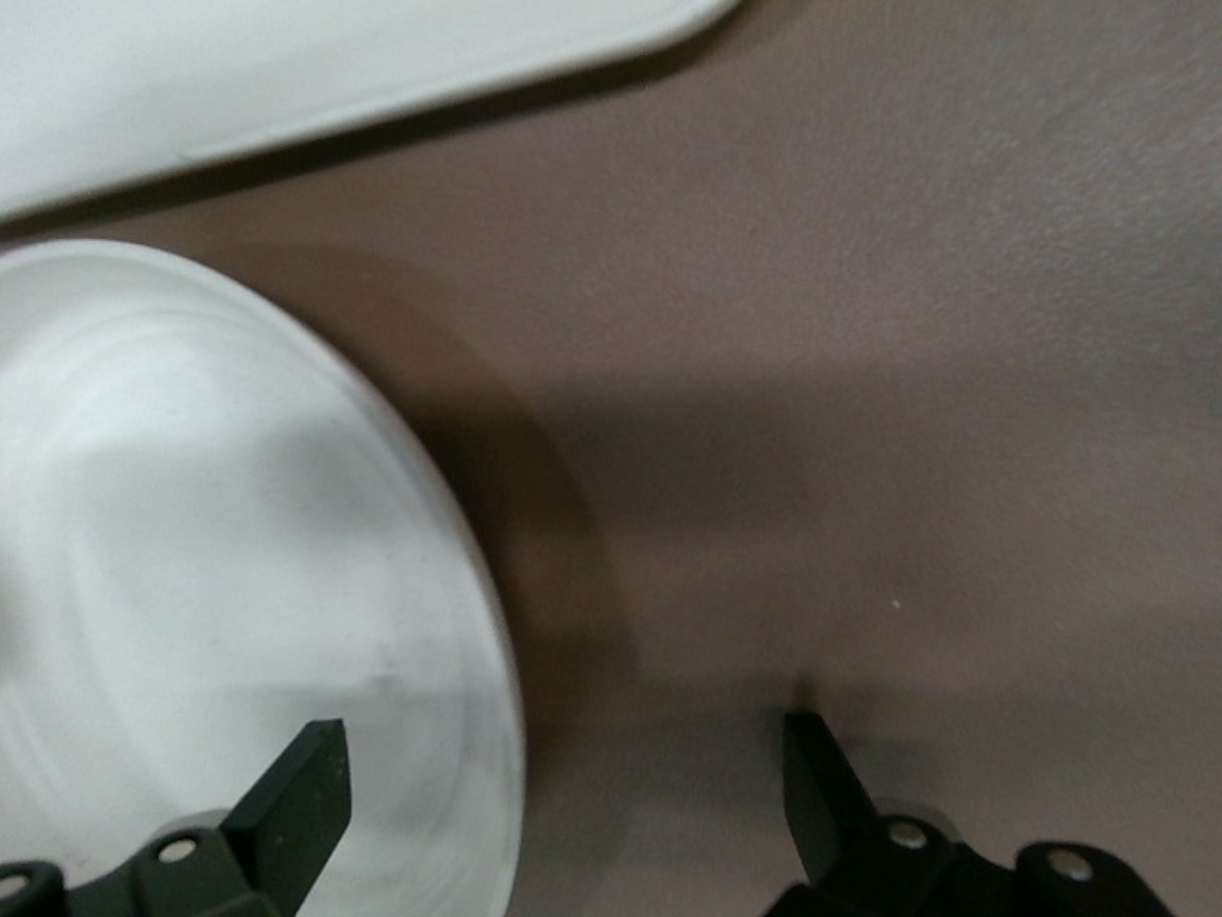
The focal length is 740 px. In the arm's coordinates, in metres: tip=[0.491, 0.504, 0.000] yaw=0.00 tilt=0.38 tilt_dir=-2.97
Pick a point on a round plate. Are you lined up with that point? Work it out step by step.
Round plate: at (239, 558)
Where the gripper would land: (576, 720)
Offset right in the image ≈ -0.082 m
Offset up in the image ≈ 0.033 m
Image right, in the arm's axes = (cos(yaw), sin(yaw)) = (cos(0.00), sin(0.00)) = (1.000, 0.000)
Image up, in the arm's axes = (-sin(yaw), cos(yaw)) = (0.000, 1.000)
Move = offset right · image right + offset up · image up = -0.082 · (1.000, 0.000) + 0.033 · (0.000, 1.000) = (-0.082, 0.033) m
New position = tip + move = (0.491, 0.504) + (-0.082, 0.033) = (0.409, 0.537) m
Distance to move = √((-0.082)² + 0.033²) = 0.088 m
Lined up (within 0.02 m)? 0.088 ≥ 0.02, so no
